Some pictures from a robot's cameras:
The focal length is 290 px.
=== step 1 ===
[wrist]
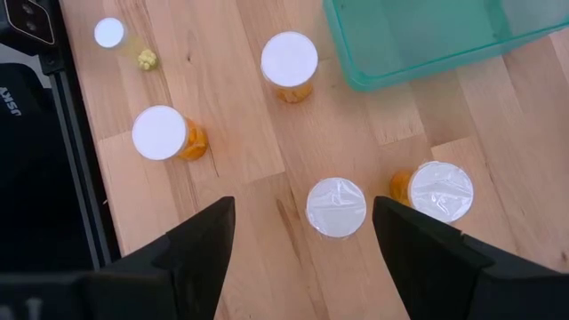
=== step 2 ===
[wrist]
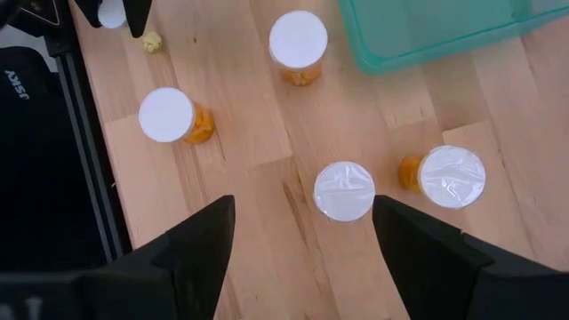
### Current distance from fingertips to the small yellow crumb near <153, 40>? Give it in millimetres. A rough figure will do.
274

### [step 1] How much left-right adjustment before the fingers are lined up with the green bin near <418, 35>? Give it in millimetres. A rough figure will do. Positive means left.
-122

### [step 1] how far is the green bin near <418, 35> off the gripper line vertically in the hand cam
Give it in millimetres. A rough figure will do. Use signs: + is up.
+73

